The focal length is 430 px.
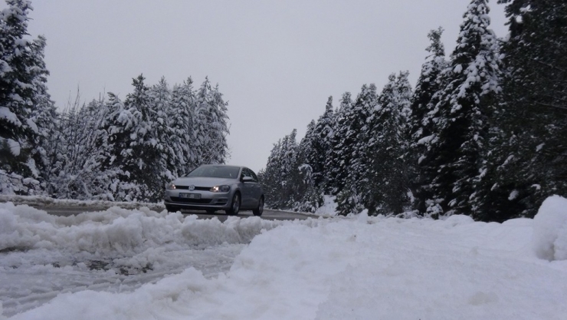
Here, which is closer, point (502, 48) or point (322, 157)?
point (502, 48)

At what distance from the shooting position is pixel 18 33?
68.8 ft

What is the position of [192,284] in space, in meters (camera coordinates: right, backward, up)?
(-0.63, -2.98, -0.86)

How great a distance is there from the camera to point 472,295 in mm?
2840

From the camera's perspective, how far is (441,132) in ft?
84.1

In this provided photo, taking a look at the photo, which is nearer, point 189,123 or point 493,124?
point 493,124

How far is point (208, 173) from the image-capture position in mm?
13922

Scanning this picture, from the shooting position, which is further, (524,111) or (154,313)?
(524,111)

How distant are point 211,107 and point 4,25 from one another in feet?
90.0

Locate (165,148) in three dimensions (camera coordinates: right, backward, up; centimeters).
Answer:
(-1004, -3662, 97)

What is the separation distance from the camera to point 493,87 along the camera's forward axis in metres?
22.7

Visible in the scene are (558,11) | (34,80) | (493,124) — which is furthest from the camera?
(34,80)

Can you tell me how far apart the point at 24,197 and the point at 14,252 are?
880cm

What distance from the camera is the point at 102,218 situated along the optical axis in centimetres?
629

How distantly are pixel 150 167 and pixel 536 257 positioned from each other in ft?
109

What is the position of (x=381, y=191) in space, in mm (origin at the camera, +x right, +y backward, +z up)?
(7394, -32688, -2378)

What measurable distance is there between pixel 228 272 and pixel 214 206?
29.0 ft

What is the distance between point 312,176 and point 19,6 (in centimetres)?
5413

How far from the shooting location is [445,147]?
1045 inches

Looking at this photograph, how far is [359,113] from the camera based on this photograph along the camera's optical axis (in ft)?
193

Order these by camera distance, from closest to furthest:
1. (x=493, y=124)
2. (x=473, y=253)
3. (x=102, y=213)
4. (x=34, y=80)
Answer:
(x=473, y=253) < (x=102, y=213) < (x=493, y=124) < (x=34, y=80)

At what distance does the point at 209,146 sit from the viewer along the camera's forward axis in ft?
157

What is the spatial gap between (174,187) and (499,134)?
1206 cm
